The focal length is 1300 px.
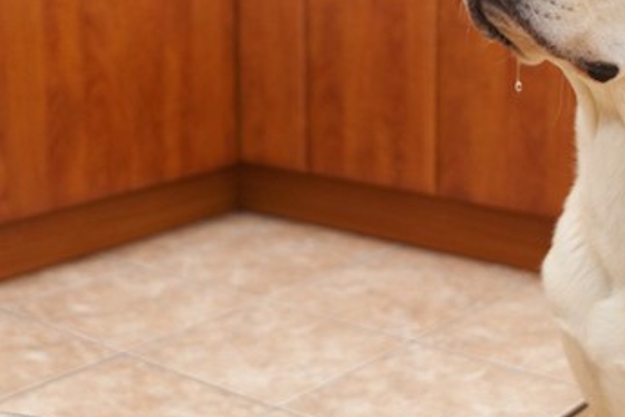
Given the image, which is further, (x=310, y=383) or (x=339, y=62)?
(x=339, y=62)

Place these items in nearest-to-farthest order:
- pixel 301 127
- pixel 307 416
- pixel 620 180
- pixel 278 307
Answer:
pixel 620 180
pixel 307 416
pixel 278 307
pixel 301 127

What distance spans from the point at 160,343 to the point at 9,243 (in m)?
0.59

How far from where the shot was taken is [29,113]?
2936 mm

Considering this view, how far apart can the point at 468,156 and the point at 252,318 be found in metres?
0.67

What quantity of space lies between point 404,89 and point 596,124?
172cm

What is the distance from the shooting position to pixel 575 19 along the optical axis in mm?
1284

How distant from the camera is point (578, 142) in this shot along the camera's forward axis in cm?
146

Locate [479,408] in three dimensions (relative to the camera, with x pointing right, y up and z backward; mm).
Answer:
(294, -353, -2292)

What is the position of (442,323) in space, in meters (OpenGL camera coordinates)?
(0.27, -0.24, -2.72)

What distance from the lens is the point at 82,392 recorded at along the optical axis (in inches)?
93.7

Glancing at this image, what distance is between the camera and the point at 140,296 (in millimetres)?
2905

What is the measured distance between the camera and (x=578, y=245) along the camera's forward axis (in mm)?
1446

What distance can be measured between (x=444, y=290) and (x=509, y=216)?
0.88 feet

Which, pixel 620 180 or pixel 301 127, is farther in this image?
pixel 301 127

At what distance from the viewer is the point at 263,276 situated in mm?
3038

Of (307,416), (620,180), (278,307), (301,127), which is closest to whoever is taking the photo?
(620,180)

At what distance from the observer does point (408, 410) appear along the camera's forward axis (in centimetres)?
229

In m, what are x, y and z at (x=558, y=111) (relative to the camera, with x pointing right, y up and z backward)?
(0.52, 0.21, -2.77)

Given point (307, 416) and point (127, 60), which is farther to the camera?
point (127, 60)

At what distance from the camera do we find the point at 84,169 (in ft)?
10.1

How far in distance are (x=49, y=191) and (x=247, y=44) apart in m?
0.70

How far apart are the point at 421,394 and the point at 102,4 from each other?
1.26 meters
